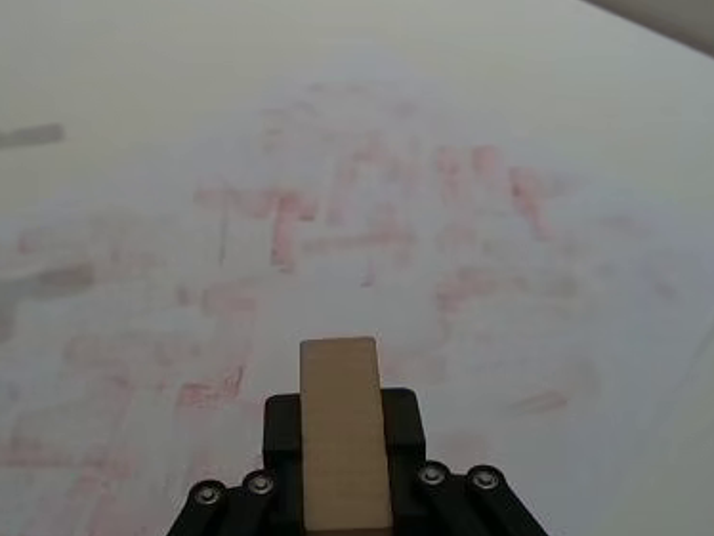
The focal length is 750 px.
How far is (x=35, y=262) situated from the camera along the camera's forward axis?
0.26m

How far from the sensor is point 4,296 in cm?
24.4

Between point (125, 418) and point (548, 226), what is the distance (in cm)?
17.8

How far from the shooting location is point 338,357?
173 millimetres

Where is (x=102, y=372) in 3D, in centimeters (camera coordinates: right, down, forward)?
(-7.9, 3.2, 23.1)

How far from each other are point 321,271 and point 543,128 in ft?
0.46

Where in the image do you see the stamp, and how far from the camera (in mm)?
(340,414), 162 mm

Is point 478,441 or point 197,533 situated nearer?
point 197,533

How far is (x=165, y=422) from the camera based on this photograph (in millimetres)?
224

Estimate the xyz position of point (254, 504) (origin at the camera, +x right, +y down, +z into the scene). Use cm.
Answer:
(-1.9, 4.4, 14.3)

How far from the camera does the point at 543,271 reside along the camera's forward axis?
0.29 meters

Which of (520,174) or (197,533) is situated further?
(520,174)

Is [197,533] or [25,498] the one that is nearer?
[197,533]

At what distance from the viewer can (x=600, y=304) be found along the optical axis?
11.03 inches

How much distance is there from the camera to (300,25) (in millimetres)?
379

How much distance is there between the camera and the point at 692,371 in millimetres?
266

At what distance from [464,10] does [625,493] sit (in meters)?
0.27

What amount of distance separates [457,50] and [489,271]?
5.82 inches
